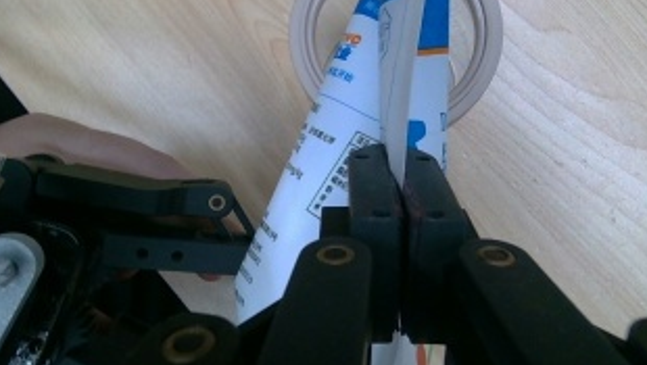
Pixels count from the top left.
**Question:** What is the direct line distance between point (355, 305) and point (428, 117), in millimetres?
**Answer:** 71 millimetres

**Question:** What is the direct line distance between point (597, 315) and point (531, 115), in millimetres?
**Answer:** 116 millimetres

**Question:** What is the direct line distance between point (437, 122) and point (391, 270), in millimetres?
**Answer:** 52 millimetres

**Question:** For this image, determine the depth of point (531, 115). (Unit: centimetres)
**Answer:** 24.6 centimetres

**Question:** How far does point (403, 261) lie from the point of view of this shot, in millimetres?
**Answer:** 84 millimetres

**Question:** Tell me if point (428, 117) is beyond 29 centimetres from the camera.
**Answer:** No

